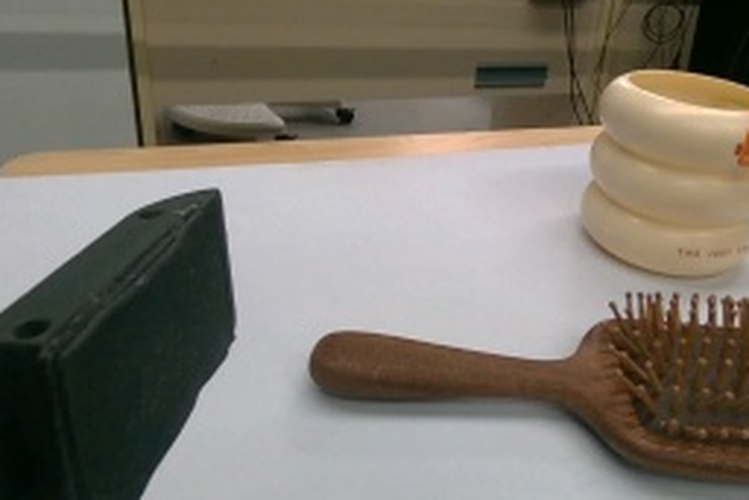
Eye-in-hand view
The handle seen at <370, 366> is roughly 2.0 cm across.
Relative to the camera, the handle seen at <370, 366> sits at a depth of 24.6 cm.
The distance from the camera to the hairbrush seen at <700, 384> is 23.5 cm.
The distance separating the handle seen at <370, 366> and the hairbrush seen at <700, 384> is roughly 12.5 cm.
